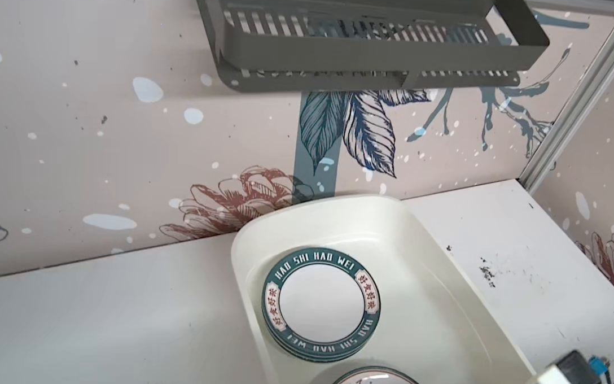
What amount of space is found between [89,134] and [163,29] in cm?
15.4

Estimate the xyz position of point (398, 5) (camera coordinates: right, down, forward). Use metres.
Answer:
(0.122, -0.220, 0.505)

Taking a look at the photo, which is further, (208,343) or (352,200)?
(352,200)

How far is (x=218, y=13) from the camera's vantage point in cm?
35.2

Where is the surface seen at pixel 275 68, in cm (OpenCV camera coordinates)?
(-2.4, -10.1, 36.4)

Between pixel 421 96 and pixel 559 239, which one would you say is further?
pixel 559 239

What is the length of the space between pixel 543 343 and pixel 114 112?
0.725 metres

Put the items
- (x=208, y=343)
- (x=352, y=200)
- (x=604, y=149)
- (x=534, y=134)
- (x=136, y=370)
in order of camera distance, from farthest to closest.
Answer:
(x=534, y=134)
(x=604, y=149)
(x=352, y=200)
(x=208, y=343)
(x=136, y=370)

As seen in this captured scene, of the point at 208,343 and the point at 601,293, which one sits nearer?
the point at 208,343

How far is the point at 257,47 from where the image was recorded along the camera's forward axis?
34.2 cm

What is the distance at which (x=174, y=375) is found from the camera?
500mm

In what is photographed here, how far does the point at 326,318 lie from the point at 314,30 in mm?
360

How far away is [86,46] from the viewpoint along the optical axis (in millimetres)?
467

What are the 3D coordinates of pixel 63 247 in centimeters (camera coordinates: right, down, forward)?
(-34.2, 8.0, 60.4)

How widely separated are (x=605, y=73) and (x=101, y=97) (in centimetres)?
91.0

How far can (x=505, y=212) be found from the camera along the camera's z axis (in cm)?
82.9

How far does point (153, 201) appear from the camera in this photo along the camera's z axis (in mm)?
614

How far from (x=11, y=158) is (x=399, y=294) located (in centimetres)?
54.5

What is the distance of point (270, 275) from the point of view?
1.922 ft

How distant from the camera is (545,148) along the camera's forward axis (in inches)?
34.95

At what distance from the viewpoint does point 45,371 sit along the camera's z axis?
49.1 centimetres

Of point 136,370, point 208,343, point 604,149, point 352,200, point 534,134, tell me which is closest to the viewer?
point 136,370

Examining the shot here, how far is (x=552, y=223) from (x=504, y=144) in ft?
0.687
